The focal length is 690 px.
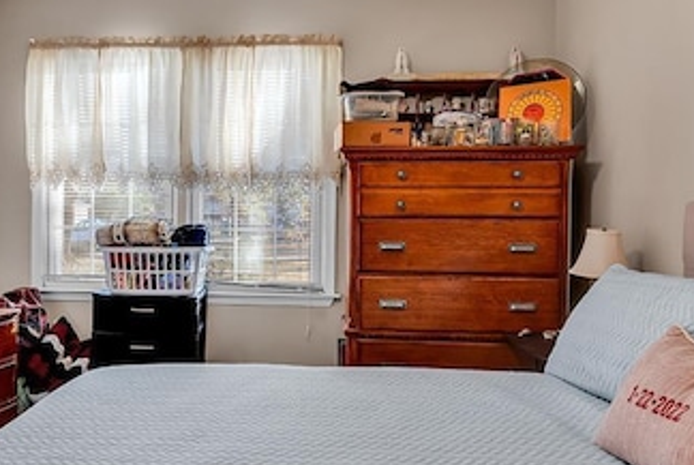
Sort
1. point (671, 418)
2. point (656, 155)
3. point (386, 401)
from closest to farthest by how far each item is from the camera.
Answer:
point (671, 418) → point (386, 401) → point (656, 155)

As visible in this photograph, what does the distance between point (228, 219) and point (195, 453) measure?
8.72 ft

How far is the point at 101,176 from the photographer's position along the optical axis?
3.87 meters

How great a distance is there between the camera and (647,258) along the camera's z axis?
319 centimetres

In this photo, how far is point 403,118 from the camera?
3.91m

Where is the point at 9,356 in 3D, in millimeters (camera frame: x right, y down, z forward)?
(-1640, 607, 3129)

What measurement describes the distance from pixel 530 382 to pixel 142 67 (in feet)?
9.20

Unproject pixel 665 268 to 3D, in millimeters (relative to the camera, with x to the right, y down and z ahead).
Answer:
(1256, 144, 3039)

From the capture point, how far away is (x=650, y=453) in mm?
1433

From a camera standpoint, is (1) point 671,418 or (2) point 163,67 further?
(2) point 163,67

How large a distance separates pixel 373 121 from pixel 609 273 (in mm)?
1520

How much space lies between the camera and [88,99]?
12.7 ft

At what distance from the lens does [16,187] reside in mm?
3912

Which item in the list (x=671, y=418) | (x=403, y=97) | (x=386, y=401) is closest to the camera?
(x=671, y=418)

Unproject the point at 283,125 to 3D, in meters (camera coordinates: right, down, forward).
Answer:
(-0.38, -0.62, 3.95)

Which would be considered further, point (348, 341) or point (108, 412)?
point (348, 341)

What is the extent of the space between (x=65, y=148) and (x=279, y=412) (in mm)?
2762

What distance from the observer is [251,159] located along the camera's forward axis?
3923 millimetres

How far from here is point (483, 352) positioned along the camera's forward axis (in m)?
3.27

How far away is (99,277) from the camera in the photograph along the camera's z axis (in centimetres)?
396

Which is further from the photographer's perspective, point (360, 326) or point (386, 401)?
point (360, 326)

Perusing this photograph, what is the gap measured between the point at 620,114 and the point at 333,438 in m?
2.44

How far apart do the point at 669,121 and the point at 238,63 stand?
2.17 m
